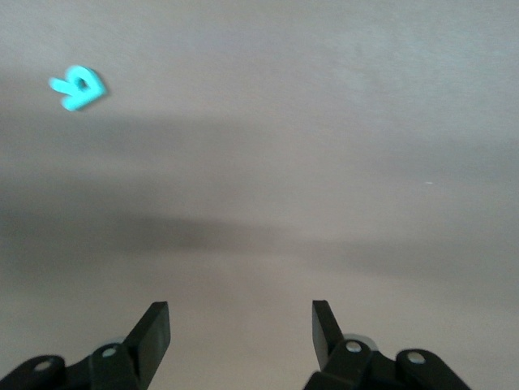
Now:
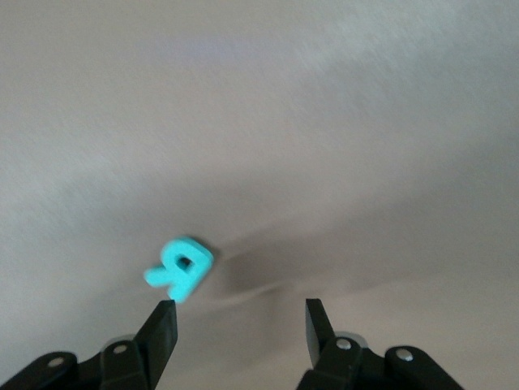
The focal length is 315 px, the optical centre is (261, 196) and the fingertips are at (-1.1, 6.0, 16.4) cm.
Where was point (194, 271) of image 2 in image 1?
[87, 92]
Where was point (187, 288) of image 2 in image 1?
[79, 102]
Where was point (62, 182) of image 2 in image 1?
out of view
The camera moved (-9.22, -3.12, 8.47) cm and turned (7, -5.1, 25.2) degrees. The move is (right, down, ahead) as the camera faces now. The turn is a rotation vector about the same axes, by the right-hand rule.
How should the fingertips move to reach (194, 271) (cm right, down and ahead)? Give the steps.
Same point in image 1: (87, 92)
Lens distortion: small
Corrected for the turn = (87, 92) rotated by (-7, 5.1, -25.2) degrees = (106, 208)
Shift in x = 106 - 194 = -88 px
Pixels from centre = 106 - 261 = -155 px
Depth = (focal length × move right - pixels from centre × move ahead) / shift = (315 × (-9.22) - (-155) × 8.47) / (-88) = (-2904.3 - (-1312.85)) / (-88) = -1591.45 / (-88) = 18.1 cm
Right of the camera = (x - centre x) × depth / focal length = (194 - 261) × 18.1 / 315 = -3.8 cm
Down from the camera = (y - centre y) × depth / focal length = (271 - 196) × 18.1 / 315 = 4.3 cm
Offset = (right, down, depth) - fingertips = (-3.8, 4.3, 18.1) - (-1.1, 6.0, 16.4) = (-2.7, -1.7, 1.7) cm
Between the fingers? no
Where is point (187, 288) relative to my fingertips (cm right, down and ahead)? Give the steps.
Same point in image 1: (79, 102)
Lens distortion: small
Corrected for the turn = (79, 102) rotated by (-7, 5.1, -25.2) degrees = (103, 219)
Shift in x = 103 - 187 = -84 px
Pixels from centre = 103 - 261 = -158 px
Depth = (focal length × move right - pixels from centre × move ahead) / shift = (315 × (-9.22) - (-158) × 8.47) / (-84) = (-2904.3 - (-1338.26)) / (-84) = -1566.04 / (-84) = 18.6 cm
Right of the camera = (x - centre x) × depth / focal length = (187 - 261) × 18.6 / 315 = -4.4 cm
Down from the camera = (y - centre y) × depth / focal length = (288 - 196) × 18.6 / 315 = 5.4 cm
Offset = (right, down, depth) - fingertips = (-4.4, 5.4, 18.6) - (-1.1, 6.0, 16.4) = (-3.3, -0.6, 2.2) cm
Between the fingers? no
